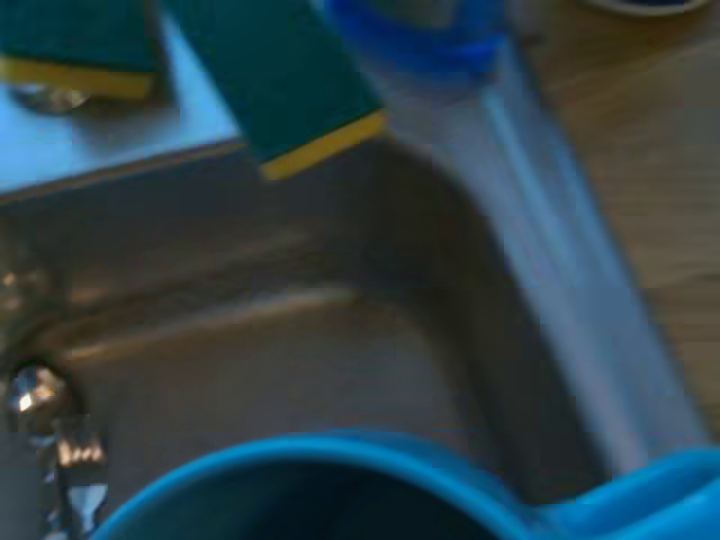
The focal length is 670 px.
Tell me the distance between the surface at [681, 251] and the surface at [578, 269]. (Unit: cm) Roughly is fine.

Straight line: 6 cm.

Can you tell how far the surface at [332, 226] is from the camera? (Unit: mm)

Maybe 336 mm.

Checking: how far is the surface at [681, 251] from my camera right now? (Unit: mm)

313 mm, roughly.

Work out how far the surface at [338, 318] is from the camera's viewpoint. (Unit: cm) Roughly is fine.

About 35 cm from the camera.

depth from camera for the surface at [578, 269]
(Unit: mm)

I'd estimate 291 mm.

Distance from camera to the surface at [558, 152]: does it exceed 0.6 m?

Nope

